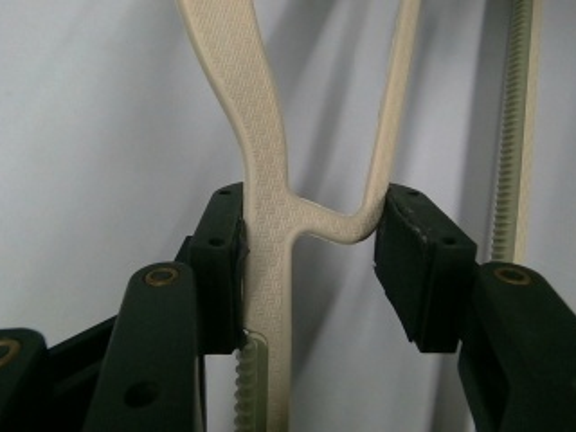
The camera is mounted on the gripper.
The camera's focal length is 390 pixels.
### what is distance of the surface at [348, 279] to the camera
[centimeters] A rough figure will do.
13

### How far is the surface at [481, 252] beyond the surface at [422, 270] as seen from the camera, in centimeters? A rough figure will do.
5

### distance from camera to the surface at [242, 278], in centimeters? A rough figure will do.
8

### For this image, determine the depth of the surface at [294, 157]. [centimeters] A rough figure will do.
13

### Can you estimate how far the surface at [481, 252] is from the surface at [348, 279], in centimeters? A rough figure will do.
4

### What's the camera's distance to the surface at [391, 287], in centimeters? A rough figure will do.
9

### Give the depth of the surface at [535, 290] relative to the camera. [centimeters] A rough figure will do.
7

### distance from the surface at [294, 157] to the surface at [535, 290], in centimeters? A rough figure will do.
8

